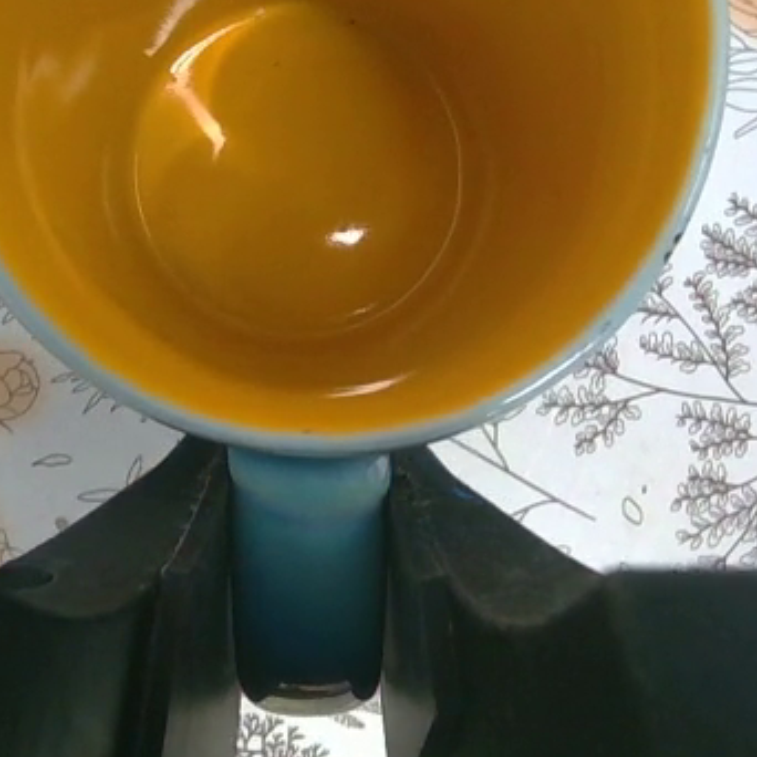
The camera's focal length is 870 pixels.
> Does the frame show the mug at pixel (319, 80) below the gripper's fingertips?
no
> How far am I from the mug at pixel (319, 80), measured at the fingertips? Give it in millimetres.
57mm
